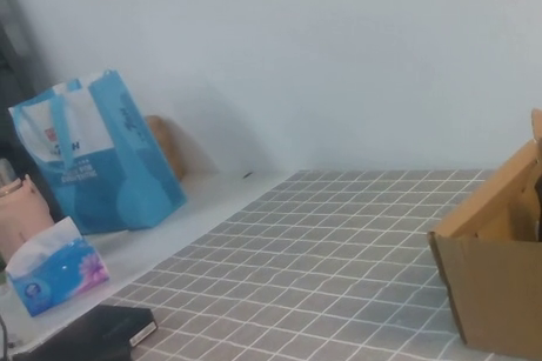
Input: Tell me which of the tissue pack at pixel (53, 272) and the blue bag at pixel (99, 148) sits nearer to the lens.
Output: the tissue pack
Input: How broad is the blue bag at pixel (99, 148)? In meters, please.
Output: approximately 0.230 meters
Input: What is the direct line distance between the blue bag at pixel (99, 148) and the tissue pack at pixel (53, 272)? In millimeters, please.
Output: approximately 269 millimeters
